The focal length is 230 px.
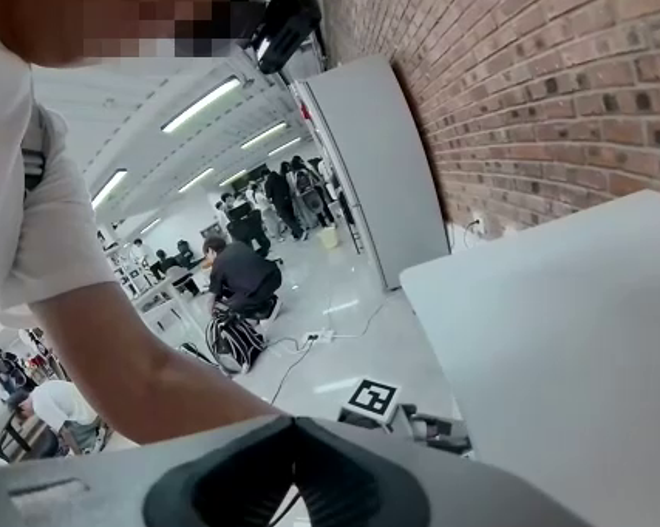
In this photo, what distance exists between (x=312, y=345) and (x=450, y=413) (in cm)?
92.2

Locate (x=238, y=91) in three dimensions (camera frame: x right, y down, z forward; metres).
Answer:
(-1.384, -2.881, 3.324)

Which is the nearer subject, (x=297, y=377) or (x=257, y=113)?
(x=297, y=377)

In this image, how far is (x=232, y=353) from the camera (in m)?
1.379

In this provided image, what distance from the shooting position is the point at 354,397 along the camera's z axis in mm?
275

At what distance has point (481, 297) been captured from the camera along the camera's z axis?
0.250 metres

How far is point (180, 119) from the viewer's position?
2557 mm

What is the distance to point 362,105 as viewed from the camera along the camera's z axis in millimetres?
1301

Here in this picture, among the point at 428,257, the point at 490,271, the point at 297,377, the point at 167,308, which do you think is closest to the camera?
the point at 490,271

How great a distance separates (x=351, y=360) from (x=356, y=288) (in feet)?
2.759

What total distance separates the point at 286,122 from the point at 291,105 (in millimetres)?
341

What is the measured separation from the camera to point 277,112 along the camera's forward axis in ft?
13.493

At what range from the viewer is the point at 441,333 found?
0.225 meters

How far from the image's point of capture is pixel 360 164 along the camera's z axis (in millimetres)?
1422

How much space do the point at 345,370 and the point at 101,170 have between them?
423.4 centimetres

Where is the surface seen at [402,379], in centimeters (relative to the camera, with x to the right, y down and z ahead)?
(35.1, 52.6, 100.2)

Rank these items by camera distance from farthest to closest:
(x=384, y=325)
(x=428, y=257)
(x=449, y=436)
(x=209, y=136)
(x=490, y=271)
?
(x=209, y=136) > (x=428, y=257) > (x=384, y=325) > (x=490, y=271) > (x=449, y=436)

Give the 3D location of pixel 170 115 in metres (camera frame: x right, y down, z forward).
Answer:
(-2.144, -2.202, 2.656)

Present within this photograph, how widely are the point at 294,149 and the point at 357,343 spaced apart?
431.9 cm

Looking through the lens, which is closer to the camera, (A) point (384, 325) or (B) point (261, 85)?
(A) point (384, 325)

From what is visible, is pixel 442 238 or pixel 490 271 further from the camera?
pixel 442 238

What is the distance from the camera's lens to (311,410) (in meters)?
0.995

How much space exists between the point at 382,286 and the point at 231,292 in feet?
3.826
